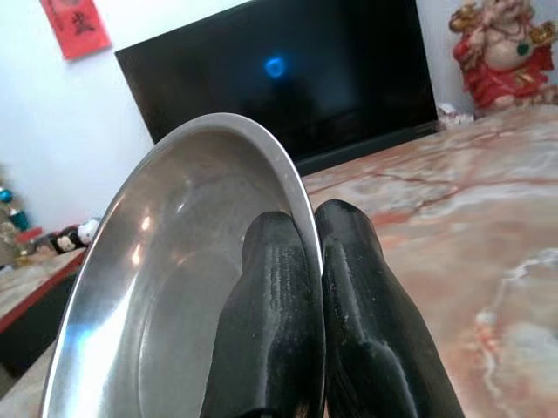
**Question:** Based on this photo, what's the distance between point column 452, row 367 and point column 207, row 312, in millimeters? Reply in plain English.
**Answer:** Measured point to point, point column 452, row 367 and point column 207, row 312 are 178 mm apart.

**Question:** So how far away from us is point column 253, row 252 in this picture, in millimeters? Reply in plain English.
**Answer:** The camera is separated from point column 253, row 252 by 75 mm.

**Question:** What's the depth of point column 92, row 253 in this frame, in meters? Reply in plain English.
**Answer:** The distance between the lens and point column 92, row 253 is 0.201 m.

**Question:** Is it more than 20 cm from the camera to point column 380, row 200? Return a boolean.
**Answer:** true

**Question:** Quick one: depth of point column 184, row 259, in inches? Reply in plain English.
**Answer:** Point column 184, row 259 has a depth from the camera of 7.3 in.

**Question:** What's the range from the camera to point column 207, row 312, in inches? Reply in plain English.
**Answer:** The distance between the lens and point column 207, row 312 is 6.2 in.

